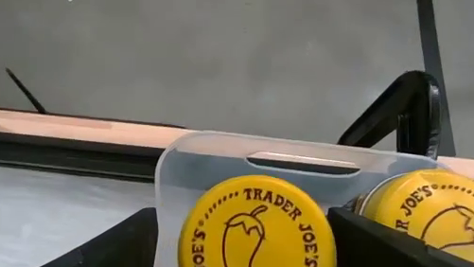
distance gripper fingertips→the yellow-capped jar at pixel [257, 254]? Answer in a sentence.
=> The Euclidean distance from the gripper fingertips to the yellow-capped jar at pixel [257, 254] is 1.8 cm.
